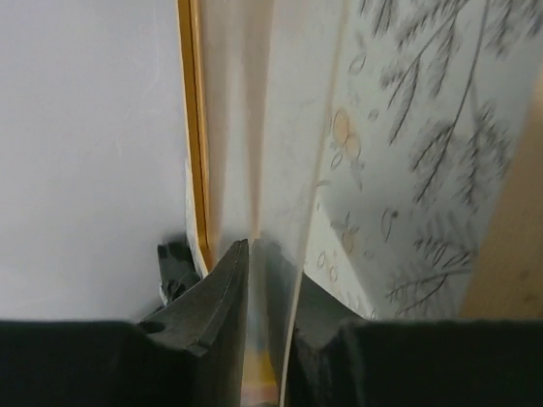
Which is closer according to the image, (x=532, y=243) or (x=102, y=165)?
(x=532, y=243)

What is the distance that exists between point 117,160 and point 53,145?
3.14 inches

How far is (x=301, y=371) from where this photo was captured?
0.219 ft

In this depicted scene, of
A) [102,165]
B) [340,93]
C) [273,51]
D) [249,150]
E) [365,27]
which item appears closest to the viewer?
[365,27]

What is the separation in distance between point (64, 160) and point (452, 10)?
51.5 centimetres

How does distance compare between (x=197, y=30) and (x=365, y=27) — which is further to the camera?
(x=197, y=30)

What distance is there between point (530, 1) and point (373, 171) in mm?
65

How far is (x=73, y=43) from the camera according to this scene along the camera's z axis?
1.316ft

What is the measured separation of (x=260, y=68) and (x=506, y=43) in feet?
0.485

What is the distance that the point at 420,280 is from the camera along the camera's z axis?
0.119m

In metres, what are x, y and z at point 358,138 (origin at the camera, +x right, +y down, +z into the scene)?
(0.028, -0.021, 0.138)

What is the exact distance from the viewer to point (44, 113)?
0.450 m

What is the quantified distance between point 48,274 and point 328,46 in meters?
0.695

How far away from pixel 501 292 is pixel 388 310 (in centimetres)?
7.3

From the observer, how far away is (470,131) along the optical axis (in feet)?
0.306

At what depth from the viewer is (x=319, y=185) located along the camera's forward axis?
0.567ft

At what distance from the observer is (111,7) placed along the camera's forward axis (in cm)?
38.5

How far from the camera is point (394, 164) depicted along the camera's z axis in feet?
0.401

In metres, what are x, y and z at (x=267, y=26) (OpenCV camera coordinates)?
(-0.002, -0.083, 0.195)

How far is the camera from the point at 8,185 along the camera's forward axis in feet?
1.680

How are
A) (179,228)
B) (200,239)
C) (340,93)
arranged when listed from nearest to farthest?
1. (340,93)
2. (200,239)
3. (179,228)

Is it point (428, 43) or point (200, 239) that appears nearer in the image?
point (428, 43)

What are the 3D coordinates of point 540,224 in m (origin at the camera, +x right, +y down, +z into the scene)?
(0.038, 0.003, 0.060)
